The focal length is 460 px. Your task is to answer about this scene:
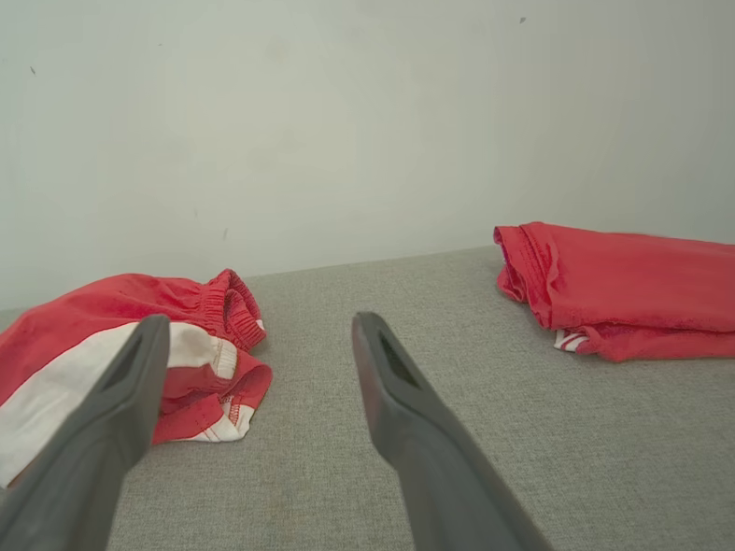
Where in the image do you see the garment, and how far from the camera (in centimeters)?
(44, 355), 21.9 centimeters

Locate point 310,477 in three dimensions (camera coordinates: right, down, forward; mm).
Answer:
(-30, 110, 238)

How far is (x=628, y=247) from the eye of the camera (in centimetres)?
39.9

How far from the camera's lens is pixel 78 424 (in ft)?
0.222

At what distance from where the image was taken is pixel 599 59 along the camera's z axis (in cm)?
58.5

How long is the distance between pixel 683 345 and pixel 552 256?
0.103 m

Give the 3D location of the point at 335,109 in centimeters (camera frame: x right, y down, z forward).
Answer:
(-4.0, -19.9, 56.9)

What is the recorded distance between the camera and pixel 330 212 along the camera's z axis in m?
0.618

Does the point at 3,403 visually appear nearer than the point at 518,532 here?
No

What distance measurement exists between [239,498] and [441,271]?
28.8 centimetres

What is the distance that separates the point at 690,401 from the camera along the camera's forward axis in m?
0.285

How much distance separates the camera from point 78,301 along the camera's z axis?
0.239 metres

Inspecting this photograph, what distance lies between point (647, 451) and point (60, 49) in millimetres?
668

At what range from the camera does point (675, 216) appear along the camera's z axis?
670 millimetres

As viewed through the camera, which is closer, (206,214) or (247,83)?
(247,83)

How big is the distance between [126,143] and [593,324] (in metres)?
0.542

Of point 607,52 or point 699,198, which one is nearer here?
point 607,52

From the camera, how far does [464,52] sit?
0.564 meters
